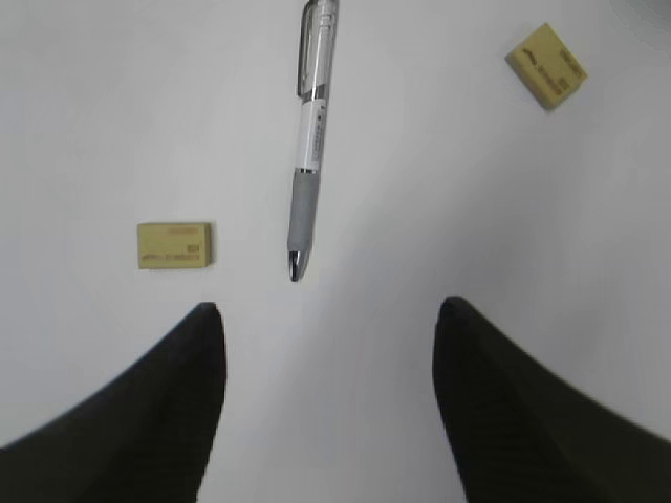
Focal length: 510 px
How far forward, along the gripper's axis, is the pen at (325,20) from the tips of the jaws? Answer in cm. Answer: About 16.4 centimeters along the axis.
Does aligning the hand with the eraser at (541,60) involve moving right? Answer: yes
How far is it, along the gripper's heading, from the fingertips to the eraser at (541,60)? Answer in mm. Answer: About 153 millimeters.
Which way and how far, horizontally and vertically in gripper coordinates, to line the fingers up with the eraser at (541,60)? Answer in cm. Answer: It's 10.1 centimeters to the right and 4.6 centimeters up.
